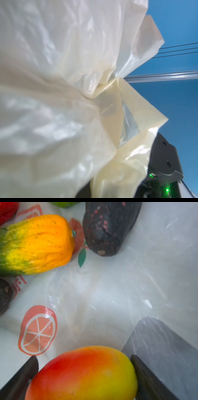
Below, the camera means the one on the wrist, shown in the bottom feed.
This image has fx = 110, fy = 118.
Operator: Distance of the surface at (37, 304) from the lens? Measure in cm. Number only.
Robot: 13.0
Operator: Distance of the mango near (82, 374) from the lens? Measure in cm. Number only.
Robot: 6.7
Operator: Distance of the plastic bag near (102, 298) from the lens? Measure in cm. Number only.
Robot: 11.8
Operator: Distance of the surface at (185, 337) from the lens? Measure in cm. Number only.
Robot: 10.6
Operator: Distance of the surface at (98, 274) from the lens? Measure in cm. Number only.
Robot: 12.1
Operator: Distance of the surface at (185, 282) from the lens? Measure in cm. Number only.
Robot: 11.0
